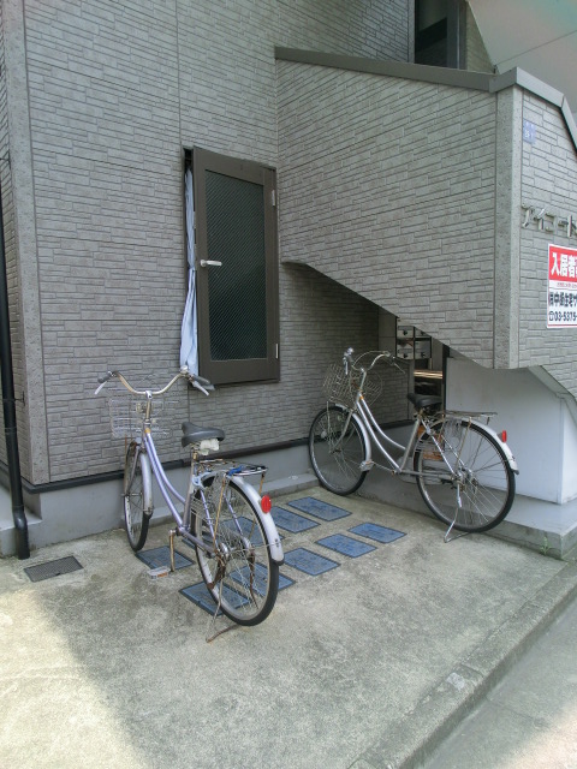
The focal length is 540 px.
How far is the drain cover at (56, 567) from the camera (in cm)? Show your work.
Opposite edges: (26, 576), (79, 562)
True span ≈ 36.5 cm
Span in the image = √((79 - 26)² + (576 - 562)²) = 55 px
Distance = focal length · true span / span in the image = 540 · 36.5 / 55 = 358.4 cm
